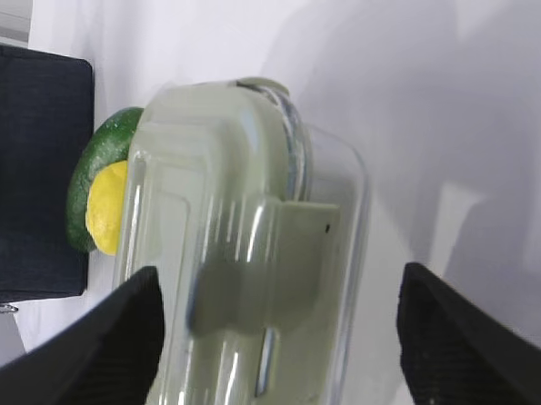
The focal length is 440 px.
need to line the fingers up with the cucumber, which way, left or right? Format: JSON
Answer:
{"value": "left"}
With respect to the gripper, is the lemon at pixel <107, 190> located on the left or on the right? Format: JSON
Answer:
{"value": "left"}
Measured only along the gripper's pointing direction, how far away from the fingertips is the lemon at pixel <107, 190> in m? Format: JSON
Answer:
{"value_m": 0.148}
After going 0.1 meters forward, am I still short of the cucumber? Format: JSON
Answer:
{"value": true}
